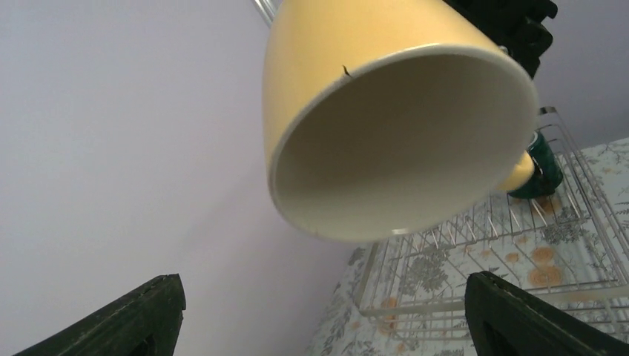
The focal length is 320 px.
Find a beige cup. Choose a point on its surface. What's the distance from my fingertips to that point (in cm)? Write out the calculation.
Where the fingertips would meet: pixel (322, 293), depth: about 9.5 cm
Beige cup: pixel (403, 116), depth: about 12.9 cm
Forward = object depth - fingertip depth = 12.9 - 9.5 = 3.4 cm
Right of the fingertips: about 3.3 cm
Down from the fingertips: about -5.9 cm
Distance = sqrt(forward^2 + right^2 + down^2) = sqrt(3.4^2 + 3.3^2 + (-5.9)^2) = 7.6 cm
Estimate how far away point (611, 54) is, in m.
0.55
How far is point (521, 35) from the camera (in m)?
0.17
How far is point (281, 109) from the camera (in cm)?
8.6
